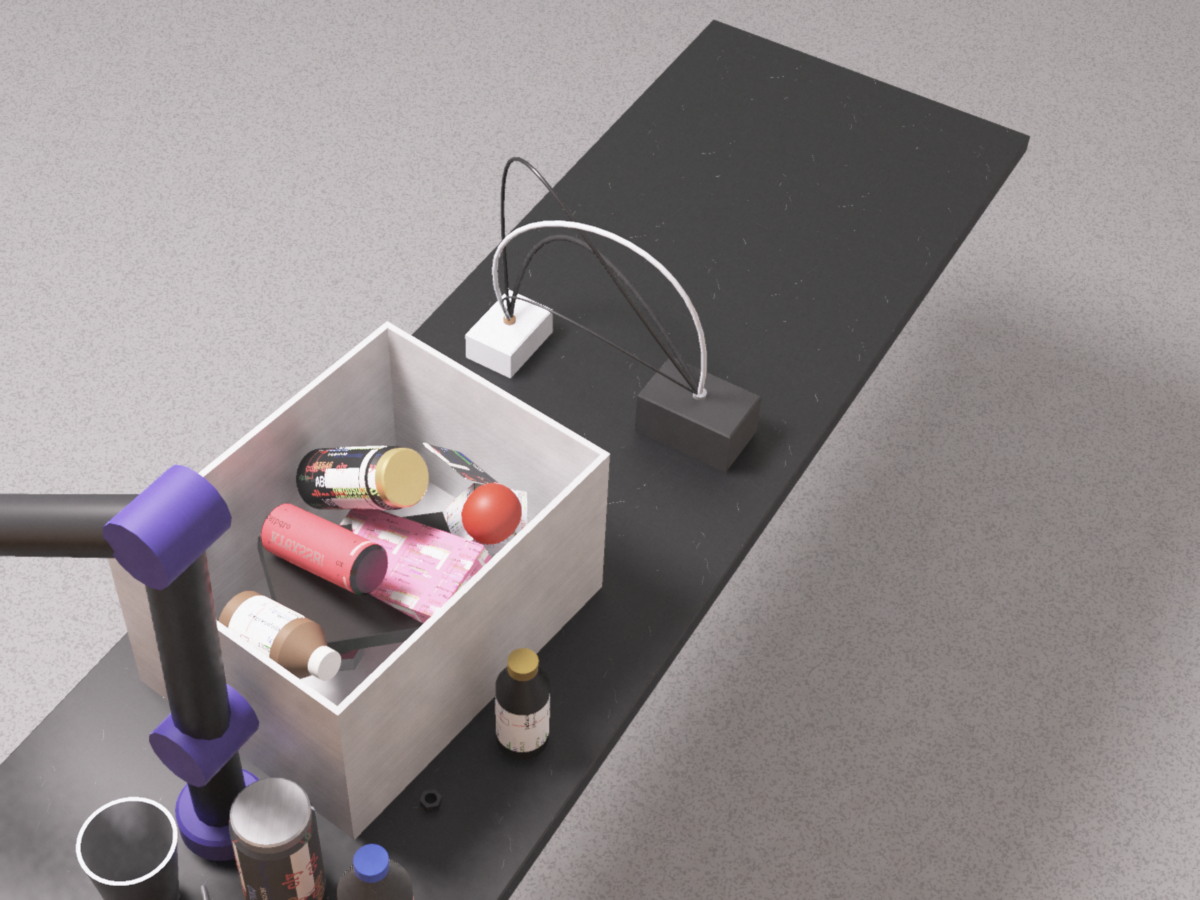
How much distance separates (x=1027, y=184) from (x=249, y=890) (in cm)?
266.7

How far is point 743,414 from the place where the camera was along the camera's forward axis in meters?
2.085

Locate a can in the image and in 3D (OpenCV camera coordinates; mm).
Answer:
(324,549), at (-270, 97, 1775)

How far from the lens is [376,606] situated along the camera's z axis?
1827mm

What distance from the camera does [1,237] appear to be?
3.615 meters

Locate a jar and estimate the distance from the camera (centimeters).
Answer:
[362, 478], 181.7 centimeters

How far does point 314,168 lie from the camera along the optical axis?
3790 mm

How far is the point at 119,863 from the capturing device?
171.3cm

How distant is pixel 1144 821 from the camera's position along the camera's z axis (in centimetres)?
281.9

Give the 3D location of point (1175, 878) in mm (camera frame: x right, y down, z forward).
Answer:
(875, 651, 2755)

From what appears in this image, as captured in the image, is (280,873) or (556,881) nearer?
(280,873)

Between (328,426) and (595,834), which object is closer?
(328,426)

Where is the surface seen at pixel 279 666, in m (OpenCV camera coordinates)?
(-0.290, 0.196, 1.643)

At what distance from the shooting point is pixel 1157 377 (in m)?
3.467

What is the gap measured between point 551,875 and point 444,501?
2.904ft

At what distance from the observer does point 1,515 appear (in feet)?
4.769

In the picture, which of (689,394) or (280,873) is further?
(689,394)

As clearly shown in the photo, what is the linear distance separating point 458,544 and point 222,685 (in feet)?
1.079

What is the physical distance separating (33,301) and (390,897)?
2.231m
